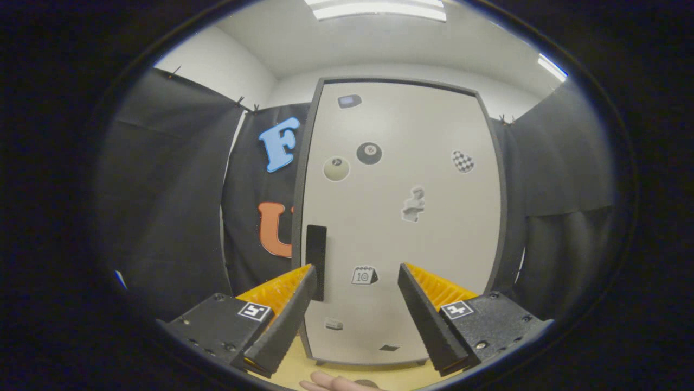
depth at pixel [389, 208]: 267 millimetres.
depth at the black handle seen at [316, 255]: 263 millimetres.
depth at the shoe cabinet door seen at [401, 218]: 263 millimetres.
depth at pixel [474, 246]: 240 millimetres.
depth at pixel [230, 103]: 902 millimetres.
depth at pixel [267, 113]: 1043 millimetres.
